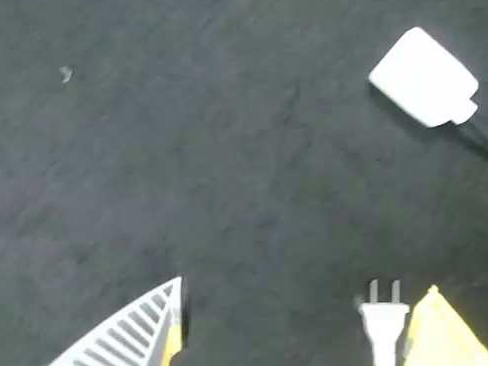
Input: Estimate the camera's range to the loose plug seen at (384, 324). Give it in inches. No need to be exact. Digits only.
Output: 10
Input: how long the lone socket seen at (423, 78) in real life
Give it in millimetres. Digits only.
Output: 59
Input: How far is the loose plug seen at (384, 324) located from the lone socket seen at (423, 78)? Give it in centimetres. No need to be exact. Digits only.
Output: 14
